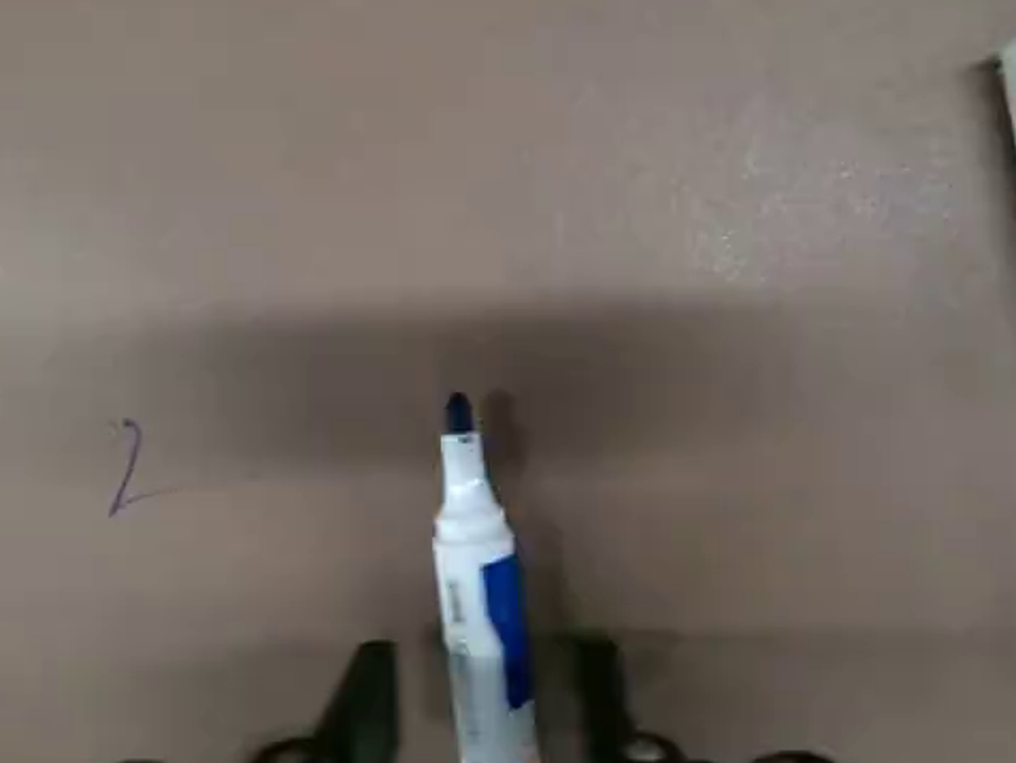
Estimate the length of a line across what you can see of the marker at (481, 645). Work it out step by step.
True span ≈ 1.5 cm
Opposite edges: (445, 649), (527, 640)
Span in pixels = √((527 - 445)² + (649 - 640)²) = 82 px
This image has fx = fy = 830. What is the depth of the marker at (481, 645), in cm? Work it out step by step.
Distance = focal length · true span / span in pixels = 830 · 1.5 / 82 = 15.2 cm
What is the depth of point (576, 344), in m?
0.15
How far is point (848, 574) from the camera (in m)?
0.15
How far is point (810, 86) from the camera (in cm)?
14.2
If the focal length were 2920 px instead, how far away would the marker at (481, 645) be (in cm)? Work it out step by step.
Distance = focal length · true span / span in pixels = 2920 · 1.5 / 82 = 53.4 cm
